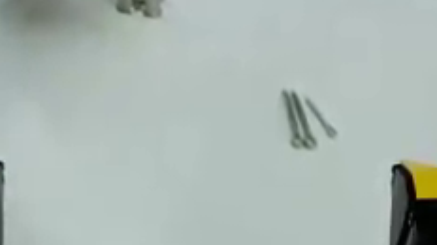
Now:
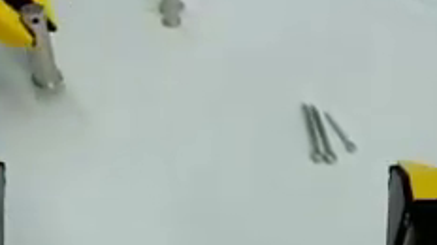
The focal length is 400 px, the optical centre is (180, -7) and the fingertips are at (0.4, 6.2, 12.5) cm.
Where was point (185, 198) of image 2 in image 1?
[167, 189]
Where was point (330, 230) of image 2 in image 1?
[314, 219]
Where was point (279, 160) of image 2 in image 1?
[263, 151]
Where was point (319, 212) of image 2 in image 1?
[302, 200]
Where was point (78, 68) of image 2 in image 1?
[60, 62]
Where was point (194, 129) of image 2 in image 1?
[175, 118]
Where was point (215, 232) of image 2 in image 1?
[198, 222]
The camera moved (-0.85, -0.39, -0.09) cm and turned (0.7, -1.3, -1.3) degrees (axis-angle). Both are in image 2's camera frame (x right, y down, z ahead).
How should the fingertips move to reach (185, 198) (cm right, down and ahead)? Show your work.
Same point in image 1: (167, 189)
Lens distortion: too large to triangulate
Estimated depth ≈ 21.3 cm
Right of the camera ≈ 0.3 cm
Down from the camera ≈ 12.1 cm
From the fingertips = (right, down, depth) - fingertips = (0.3, 12.1, 21.3) - (0.4, 6.2, 12.5) = (-0.1, 5.9, 8.8) cm
Would closing now pinch that exact spot? no
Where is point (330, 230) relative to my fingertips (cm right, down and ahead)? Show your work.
Same point in image 1: (314, 219)
Lens distortion: too large to triangulate
Estimated depth ≈ 18.3 cm
Right of the camera ≈ 8.4 cm
Down from the camera ≈ 13.2 cm
From the fingertips = (right, down, depth) - fingertips = (8.4, 13.2, 18.3) - (0.4, 6.2, 12.5) = (8.0, 7.0, 5.8) cm
Would closing now pinch that exact spot? no
